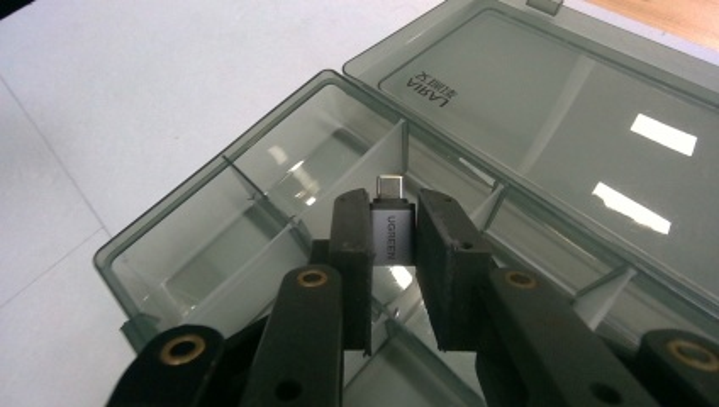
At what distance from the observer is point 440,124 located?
0.186 metres

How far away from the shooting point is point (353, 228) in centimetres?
8.5

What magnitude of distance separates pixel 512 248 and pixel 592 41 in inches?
5.74

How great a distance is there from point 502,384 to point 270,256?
0.322 ft

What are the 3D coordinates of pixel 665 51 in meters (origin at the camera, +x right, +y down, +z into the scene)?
(0.174, -0.086, 0.208)

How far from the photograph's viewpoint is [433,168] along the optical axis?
189 millimetres

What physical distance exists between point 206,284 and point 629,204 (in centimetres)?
20.2

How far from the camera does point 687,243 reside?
6.27 inches

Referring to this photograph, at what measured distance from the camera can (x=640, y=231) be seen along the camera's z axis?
164 mm

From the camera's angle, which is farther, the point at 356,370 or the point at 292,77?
the point at 292,77

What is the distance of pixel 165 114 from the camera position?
9.09 inches

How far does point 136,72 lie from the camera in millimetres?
253

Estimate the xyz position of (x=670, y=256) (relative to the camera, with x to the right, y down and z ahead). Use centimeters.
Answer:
(13.4, 2.3, 15.7)

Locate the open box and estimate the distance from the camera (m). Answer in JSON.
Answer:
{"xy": [211, 211], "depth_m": 0.172}

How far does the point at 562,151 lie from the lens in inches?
7.32

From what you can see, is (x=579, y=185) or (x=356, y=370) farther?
(x=579, y=185)

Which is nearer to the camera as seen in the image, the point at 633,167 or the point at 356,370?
the point at 356,370

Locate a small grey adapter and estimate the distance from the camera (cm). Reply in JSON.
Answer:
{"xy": [390, 229], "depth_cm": 9.8}

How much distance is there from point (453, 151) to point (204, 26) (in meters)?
0.219
